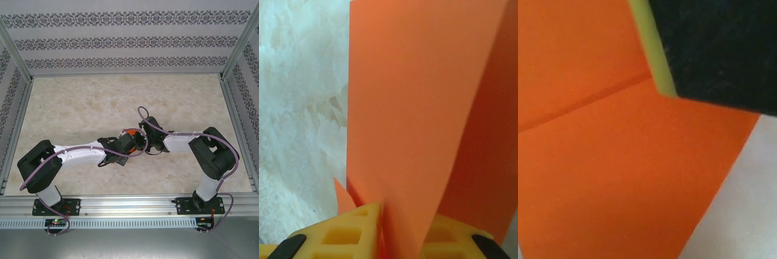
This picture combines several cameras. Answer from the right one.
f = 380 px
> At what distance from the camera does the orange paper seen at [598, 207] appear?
~118 millimeters
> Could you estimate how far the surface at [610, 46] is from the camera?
~120 millimeters
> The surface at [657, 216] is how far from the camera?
~117 millimeters
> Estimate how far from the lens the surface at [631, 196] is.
~118 millimeters
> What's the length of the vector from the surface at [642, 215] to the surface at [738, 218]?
~29 millimeters
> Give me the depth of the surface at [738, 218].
~118 millimeters
